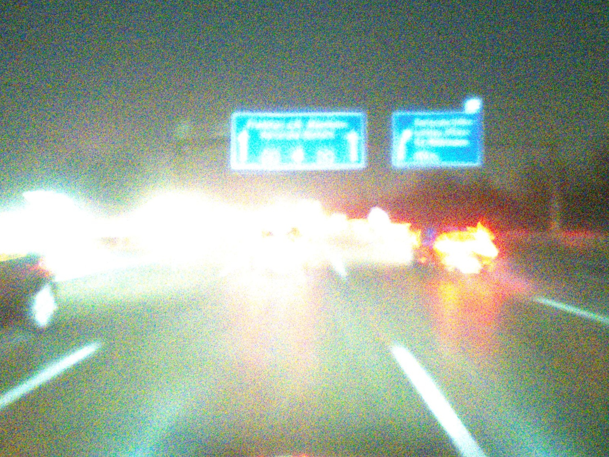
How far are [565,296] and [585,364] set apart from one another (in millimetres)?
7101

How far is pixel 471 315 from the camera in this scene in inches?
425

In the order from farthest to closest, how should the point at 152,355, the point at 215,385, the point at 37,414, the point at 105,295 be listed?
the point at 105,295, the point at 152,355, the point at 215,385, the point at 37,414

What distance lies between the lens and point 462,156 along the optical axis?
4366cm

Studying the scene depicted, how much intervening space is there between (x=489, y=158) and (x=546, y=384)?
39.1m

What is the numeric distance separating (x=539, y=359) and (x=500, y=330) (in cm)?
185

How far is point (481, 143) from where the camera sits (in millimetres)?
43557

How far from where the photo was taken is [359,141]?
43.7m

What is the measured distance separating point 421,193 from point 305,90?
1054 cm

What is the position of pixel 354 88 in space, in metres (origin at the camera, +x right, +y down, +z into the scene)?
(3.40, -9.15, 43.27)

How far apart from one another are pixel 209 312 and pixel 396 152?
34488 millimetres

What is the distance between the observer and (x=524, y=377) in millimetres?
6419

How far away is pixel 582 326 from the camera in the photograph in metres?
9.60

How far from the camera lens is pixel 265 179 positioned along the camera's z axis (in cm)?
4388

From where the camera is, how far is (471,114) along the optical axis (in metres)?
43.7

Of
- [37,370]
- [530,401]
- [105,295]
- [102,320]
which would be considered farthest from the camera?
[105,295]

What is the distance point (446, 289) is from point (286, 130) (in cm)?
3028

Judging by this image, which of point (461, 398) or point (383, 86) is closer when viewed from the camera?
point (461, 398)

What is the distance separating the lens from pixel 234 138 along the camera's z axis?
4381cm

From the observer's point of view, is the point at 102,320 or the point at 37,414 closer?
the point at 37,414

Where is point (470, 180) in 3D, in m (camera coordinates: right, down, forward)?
(11.53, -3.20, 43.71)

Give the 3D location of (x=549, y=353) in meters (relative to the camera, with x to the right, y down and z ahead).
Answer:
(3.00, 1.45, 7.71)

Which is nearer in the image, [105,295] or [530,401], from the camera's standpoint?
[530,401]
